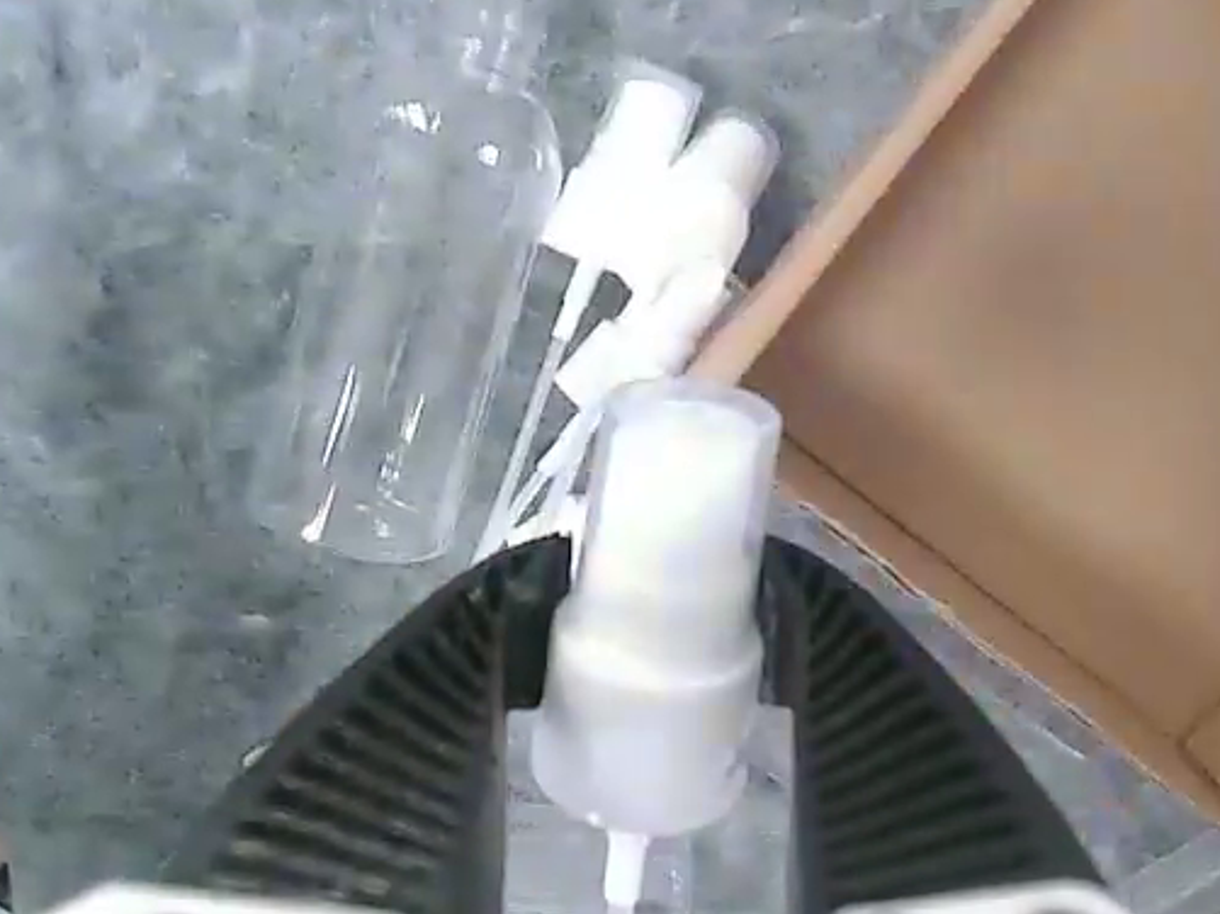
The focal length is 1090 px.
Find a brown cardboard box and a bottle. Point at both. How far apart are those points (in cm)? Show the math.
Brown cardboard box: pixel (1121, 346), depth ≈ 25.5 cm
Bottle: pixel (414, 290), depth ≈ 24.8 cm
Gap in the image plane ≈ 16.3 cm
Depth gap = 25.5 − 24.8 = 0.7 cm
Straight-line distance = √(gap in the image plane² + depth gap²) = √(16.3² + 0.7²) = 16.3 cm
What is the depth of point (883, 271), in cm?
25.2
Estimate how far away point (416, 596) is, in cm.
25.8
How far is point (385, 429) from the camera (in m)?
0.253
